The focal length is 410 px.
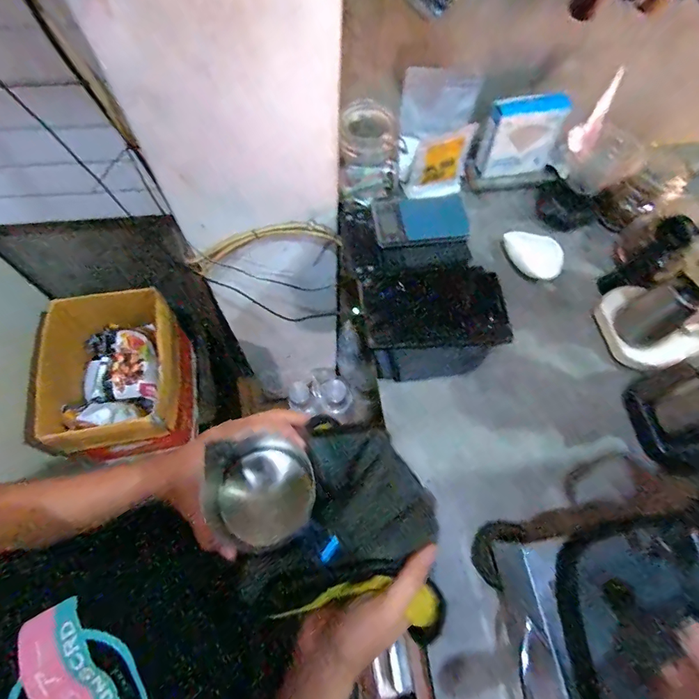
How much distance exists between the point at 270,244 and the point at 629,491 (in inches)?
25.22

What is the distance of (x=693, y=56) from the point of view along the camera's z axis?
0.708m

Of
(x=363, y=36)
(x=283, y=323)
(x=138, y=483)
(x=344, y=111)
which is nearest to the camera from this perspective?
(x=138, y=483)

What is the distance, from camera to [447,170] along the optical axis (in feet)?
2.257

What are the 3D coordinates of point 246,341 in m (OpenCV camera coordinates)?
(-0.260, -0.020, 1.038)

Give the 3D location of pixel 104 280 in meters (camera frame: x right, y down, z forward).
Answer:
(-0.540, -0.151, 0.902)

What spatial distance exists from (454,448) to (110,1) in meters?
0.607

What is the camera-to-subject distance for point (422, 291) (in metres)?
0.614

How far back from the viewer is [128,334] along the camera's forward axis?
36.37 inches

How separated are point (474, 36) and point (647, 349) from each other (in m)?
0.494

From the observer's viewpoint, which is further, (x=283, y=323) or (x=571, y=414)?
(x=283, y=323)

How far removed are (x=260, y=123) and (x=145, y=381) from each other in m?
0.592

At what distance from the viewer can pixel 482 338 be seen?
592mm

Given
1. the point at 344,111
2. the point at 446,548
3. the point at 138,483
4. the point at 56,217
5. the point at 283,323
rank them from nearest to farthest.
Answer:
the point at 138,483 → the point at 446,548 → the point at 344,111 → the point at 56,217 → the point at 283,323

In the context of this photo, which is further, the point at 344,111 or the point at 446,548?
the point at 344,111

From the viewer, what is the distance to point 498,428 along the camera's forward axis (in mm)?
552

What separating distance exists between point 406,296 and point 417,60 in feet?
1.092

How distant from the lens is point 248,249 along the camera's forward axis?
0.717 meters

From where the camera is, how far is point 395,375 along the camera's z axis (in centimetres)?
57.8

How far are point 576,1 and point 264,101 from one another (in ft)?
1.305

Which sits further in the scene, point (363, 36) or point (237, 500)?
point (363, 36)

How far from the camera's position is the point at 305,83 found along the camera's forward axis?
0.551m

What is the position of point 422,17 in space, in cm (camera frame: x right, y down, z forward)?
(9.5, -43.2, 53.2)
